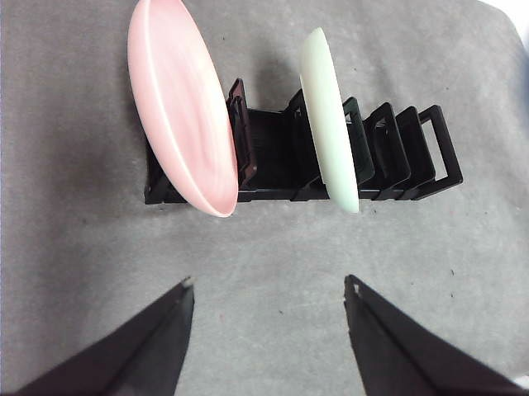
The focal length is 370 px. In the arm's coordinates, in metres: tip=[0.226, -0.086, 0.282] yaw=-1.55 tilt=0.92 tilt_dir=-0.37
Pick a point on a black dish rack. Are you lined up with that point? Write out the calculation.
Black dish rack: at (389, 153)
Spot straight below the gripper: (143, 352)
Offset right in the picture ≈ 0.280 m
Offset up in the picture ≈ 0.258 m
Picture right, in the arm's axes = (cos(yaw), sin(yaw)) = (cos(-1.55), sin(-1.55)) = (0.021, -1.000)
Picture up, in the arm's axes = (-sin(yaw), cos(yaw)) = (1.000, 0.021)
Move = offset right · picture right + offset up · picture up = 0.280 · (0.021, -1.000) + 0.258 · (1.000, 0.021) = (0.264, -0.275) m
New position = tip + move = (0.226, -0.086) + (0.264, -0.275) = (0.490, -0.361) m
Distance to move = √(0.264² + (-0.275)²) = 0.381 m
Lined up (within 0.02 m)? 0.381 ≥ 0.02, so no
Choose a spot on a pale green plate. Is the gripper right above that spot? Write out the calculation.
Pale green plate: at (329, 124)
Spot straight below the gripper: (143, 352)
Offset right in the picture ≈ 0.110 m
Offset up in the picture ≈ 0.180 m
Picture right, in the arm's axes = (cos(yaw), sin(yaw)) = (cos(-1.55), sin(-1.55)) = (0.021, -1.000)
Picture up, in the arm's axes = (-sin(yaw), cos(yaw)) = (1.000, 0.021)
Move = offset right · picture right + offset up · picture up = 0.110 · (0.021, -1.000) + 0.180 · (1.000, 0.021) = (0.182, -0.106) m
New position = tip + move = (0.226, -0.086) + (0.182, -0.106) = (0.408, -0.192) m
Distance to move = √(0.182² + (-0.106)²) = 0.211 m
Lined up (within 0.02 m)? 0.211 ≥ 0.02, so no
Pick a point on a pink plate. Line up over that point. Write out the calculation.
Pink plate: at (182, 108)
Spot straight below the gripper: (143, 352)
Offset right in the picture ≈ -0.009 m (as if seen from straight overhead; perspective puts the point's pixel right of the landing spot)
Offset up in the picture ≈ 0.204 m
Picture right, in the arm's axes = (cos(yaw), sin(yaw)) = (cos(-1.55), sin(-1.55)) = (0.021, -1.000)
Picture up, in the arm's axes = (-sin(yaw), cos(yaw)) = (1.000, 0.021)
Move = offset right · picture right + offset up · picture up = -0.009 · (0.021, -1.000) + 0.204 · (1.000, 0.021) = (0.204, 0.013) m
New position = tip + move = (0.226, -0.086) + (0.204, 0.013) = (0.430, -0.073) m
Distance to move = √(0.204² + 0.013²) = 0.204 m
Lined up already (within 0.02 m)? 0.204 ≥ 0.02, so no
